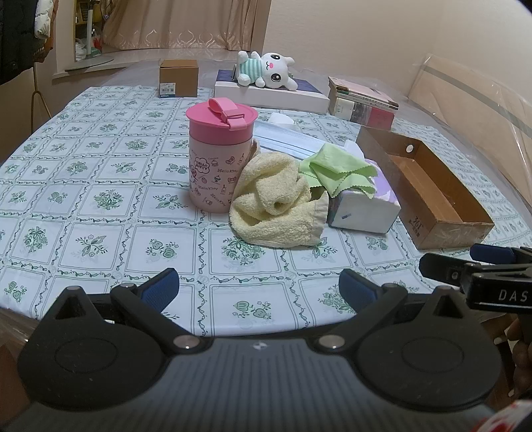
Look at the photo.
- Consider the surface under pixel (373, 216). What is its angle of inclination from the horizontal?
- 87°
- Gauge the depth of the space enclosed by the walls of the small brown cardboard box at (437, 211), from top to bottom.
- 6.2 centimeters
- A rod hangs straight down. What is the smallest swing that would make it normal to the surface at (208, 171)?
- 88°
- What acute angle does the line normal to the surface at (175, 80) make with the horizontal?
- 3°
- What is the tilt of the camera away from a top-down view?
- 47°
